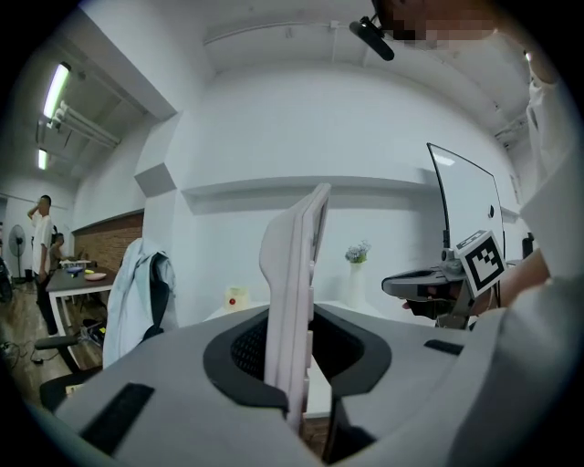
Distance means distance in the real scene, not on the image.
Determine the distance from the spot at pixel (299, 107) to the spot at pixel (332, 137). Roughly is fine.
Approx. 38cm.
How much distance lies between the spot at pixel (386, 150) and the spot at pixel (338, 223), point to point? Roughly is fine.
Approx. 63cm.
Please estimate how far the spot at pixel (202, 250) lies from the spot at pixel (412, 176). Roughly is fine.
Approx. 160cm.
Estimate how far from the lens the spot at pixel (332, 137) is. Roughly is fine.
Approx. 78cm.
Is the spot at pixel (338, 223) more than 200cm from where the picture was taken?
Nope.
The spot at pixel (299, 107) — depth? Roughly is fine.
Approx. 82cm.
